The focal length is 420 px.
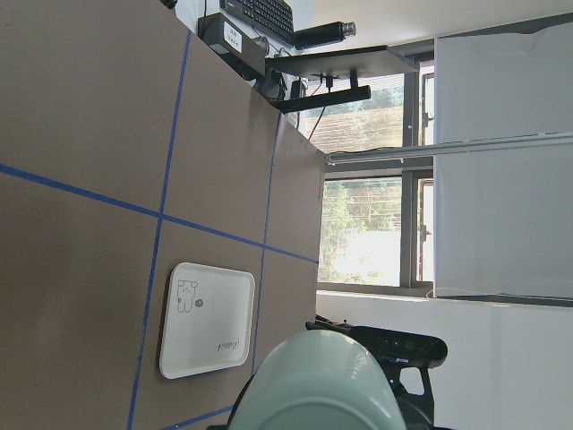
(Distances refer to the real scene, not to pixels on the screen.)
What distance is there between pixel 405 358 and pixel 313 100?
1.050m

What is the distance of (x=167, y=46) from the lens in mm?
805

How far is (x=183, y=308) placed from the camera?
2.733 ft

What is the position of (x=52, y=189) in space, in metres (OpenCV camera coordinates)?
(-0.334, -0.039, 0.592)

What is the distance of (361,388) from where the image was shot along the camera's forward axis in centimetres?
14.1

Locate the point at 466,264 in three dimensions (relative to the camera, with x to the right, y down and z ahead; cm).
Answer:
(100.0, 26.7, 231.6)

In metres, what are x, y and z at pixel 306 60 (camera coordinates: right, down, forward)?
(0.053, -0.414, 1.101)

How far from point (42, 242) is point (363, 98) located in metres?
0.952

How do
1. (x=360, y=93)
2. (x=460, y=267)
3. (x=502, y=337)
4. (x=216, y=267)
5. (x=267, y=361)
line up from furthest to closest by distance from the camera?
(x=460, y=267)
(x=502, y=337)
(x=360, y=93)
(x=216, y=267)
(x=267, y=361)

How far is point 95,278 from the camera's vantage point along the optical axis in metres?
0.655

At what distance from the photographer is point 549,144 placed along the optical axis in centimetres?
127.3

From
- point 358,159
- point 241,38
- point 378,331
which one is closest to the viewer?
point 378,331

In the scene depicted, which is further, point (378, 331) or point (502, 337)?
point (502, 337)

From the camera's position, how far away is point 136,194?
731 mm

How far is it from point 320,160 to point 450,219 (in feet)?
4.064

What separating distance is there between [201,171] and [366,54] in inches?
20.33

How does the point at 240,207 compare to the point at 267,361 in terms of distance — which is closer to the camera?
the point at 267,361

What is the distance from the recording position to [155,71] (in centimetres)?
77.5

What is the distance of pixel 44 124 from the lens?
582 mm

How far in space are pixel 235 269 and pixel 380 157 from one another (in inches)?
29.12

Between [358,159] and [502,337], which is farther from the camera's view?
[502,337]

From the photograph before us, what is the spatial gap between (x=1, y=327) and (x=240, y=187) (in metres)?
0.598

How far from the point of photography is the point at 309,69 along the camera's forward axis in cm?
117.5
